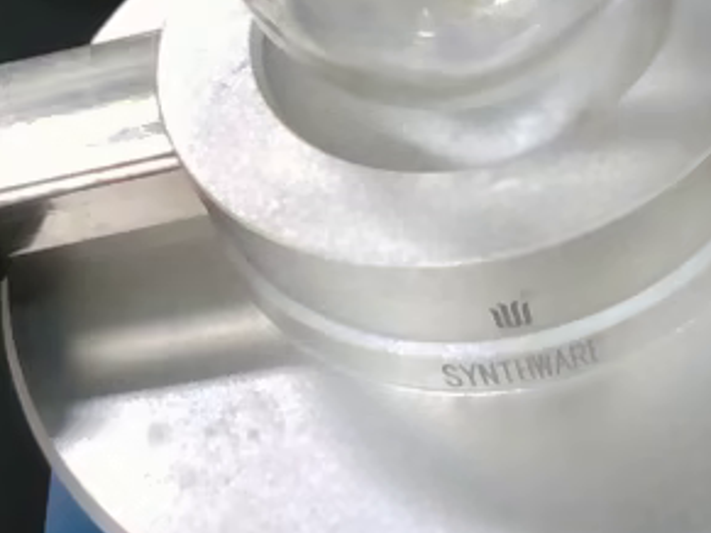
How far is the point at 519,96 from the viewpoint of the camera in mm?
162

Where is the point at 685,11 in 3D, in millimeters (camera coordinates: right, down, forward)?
(38, -29, 172)

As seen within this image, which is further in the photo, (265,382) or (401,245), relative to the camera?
(265,382)

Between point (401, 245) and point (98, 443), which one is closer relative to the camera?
point (401, 245)

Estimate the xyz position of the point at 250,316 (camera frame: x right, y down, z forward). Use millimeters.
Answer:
(-14, 7, 193)

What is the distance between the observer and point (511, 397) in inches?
7.02

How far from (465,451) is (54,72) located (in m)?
0.074

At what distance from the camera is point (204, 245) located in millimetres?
200

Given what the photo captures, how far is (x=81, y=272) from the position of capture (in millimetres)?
204

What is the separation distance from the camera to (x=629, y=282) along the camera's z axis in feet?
0.557

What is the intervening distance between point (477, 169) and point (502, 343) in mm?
21

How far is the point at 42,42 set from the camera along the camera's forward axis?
1.236 feet

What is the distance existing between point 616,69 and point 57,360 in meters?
0.083

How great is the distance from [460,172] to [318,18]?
0.025m

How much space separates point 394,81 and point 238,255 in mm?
37

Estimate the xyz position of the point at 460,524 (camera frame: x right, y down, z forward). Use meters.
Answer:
(0.012, 0.029, 0.171)

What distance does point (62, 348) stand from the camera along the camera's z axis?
19.8 cm

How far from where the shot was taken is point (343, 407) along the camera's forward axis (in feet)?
0.600

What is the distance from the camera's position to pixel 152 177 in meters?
0.185

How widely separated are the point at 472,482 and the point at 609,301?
2.6cm

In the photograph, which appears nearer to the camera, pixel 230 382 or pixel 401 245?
pixel 401 245
